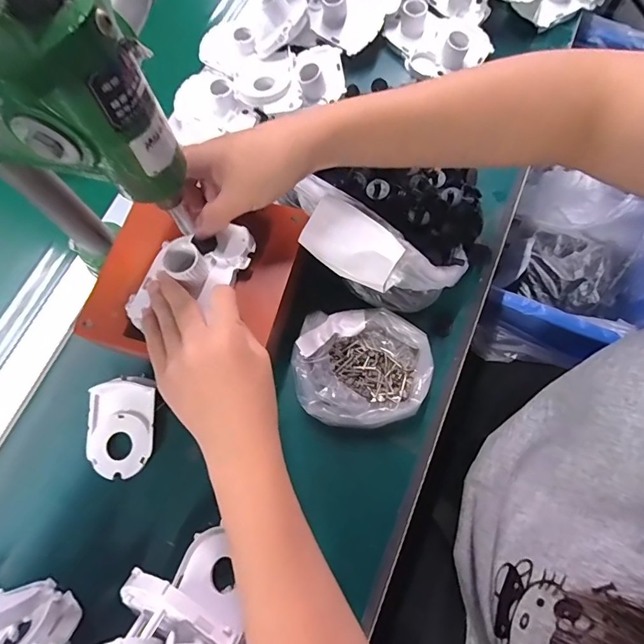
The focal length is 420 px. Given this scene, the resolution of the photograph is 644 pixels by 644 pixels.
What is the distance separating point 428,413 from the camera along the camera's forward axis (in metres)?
0.366

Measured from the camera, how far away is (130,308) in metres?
0.316

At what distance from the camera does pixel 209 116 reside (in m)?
0.459

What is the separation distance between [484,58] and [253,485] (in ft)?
1.663

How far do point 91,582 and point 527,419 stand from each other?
36.8 cm

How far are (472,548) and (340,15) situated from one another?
0.555m

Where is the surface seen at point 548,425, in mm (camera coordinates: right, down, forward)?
(173, 79, 319)

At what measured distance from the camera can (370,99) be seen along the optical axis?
0.897ft

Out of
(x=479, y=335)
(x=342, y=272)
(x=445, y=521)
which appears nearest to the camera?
(x=342, y=272)

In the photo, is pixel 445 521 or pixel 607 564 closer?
pixel 607 564

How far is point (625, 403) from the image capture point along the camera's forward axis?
0.808ft

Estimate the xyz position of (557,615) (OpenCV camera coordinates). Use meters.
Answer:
(0.125, 0.156, 0.222)

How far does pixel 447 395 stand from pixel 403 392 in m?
0.045

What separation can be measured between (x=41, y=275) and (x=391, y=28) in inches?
18.67

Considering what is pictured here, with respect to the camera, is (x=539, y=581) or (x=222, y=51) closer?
(x=539, y=581)

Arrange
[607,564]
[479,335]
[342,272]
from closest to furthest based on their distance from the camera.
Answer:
[607,564]
[342,272]
[479,335]

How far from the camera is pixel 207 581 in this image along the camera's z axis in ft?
1.014

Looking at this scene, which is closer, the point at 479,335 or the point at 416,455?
the point at 416,455

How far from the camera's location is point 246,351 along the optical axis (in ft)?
0.882

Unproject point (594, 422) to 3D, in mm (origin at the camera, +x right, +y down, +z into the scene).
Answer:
(171, 63, 264)

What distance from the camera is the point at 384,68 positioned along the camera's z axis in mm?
500

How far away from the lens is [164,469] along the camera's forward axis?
0.376 m

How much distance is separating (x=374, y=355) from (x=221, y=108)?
12.51 inches
